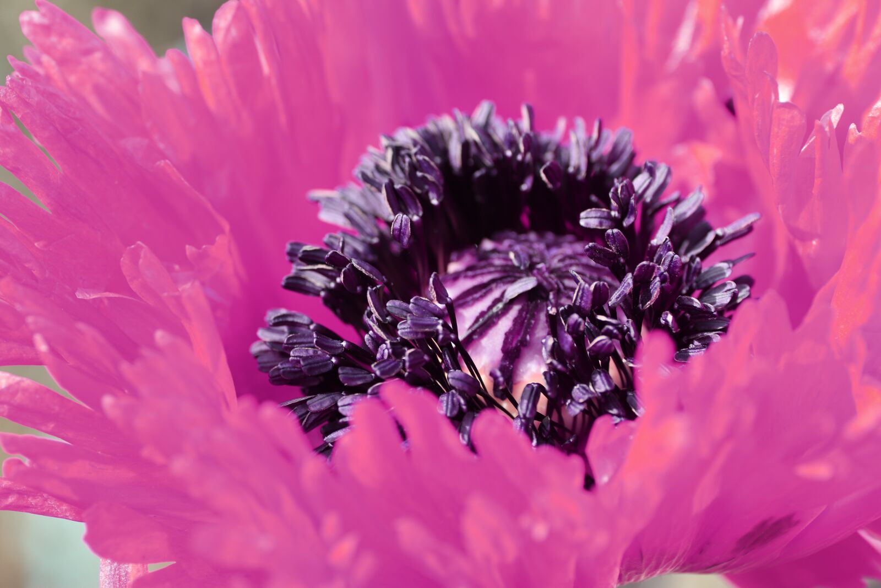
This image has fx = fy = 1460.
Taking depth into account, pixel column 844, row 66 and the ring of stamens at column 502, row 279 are 4 centimetres apart.
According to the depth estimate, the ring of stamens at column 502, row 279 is 15 centimetres from the camera.
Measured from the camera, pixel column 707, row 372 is 10 centimetres away.
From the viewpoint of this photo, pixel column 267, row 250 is 15 centimetres away.
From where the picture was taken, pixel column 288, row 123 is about 15 centimetres away.
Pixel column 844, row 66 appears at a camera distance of 14 centimetres.
